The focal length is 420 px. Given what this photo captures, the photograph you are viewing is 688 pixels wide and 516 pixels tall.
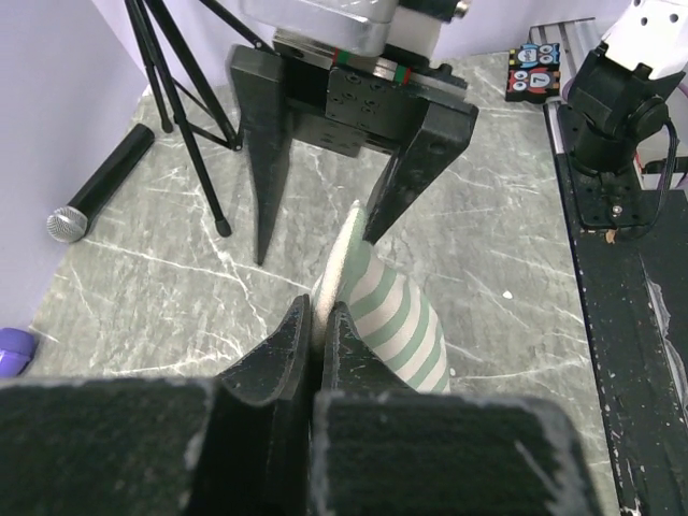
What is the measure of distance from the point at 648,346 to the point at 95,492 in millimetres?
497

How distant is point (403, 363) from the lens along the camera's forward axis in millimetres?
201

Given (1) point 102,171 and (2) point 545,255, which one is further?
(1) point 102,171

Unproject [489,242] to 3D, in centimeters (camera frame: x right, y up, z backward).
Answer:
(17.5, 2.2, -49.9)

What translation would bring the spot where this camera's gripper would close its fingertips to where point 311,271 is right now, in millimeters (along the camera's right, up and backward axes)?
(-34, 4, -382)

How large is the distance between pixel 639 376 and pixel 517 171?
275 millimetres

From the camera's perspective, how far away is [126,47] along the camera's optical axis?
775 mm

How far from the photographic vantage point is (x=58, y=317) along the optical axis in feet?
1.896

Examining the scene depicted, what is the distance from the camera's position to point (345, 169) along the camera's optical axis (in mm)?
606

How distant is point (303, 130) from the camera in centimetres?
23.3

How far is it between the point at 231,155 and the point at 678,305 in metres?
0.612

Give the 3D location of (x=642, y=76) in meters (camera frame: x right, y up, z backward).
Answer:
(0.273, 0.167, -0.379)

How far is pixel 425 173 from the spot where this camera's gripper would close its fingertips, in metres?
0.080

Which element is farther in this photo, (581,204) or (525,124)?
(525,124)

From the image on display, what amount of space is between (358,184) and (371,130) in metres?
0.386

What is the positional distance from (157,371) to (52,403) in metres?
0.527

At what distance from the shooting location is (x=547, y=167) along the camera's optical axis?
0.536m

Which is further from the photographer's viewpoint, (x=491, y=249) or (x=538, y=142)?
(x=538, y=142)

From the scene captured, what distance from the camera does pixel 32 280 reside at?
59.6 cm

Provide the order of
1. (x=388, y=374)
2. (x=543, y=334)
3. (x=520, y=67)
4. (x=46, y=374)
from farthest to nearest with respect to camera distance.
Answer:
(x=520, y=67)
(x=46, y=374)
(x=543, y=334)
(x=388, y=374)

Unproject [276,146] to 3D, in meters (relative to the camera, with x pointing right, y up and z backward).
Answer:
(-0.030, 0.052, -0.193)

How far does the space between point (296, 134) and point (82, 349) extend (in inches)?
18.60

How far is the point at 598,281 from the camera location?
0.449 m

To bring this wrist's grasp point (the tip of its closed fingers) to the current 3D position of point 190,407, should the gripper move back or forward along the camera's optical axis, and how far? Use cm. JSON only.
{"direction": "back", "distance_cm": 11.6}

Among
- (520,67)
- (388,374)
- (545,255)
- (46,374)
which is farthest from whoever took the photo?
(520,67)

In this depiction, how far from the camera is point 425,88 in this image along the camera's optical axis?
0.164m

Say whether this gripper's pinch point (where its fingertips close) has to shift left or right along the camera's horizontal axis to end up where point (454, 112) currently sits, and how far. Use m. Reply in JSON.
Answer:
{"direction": "right", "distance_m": 0.049}
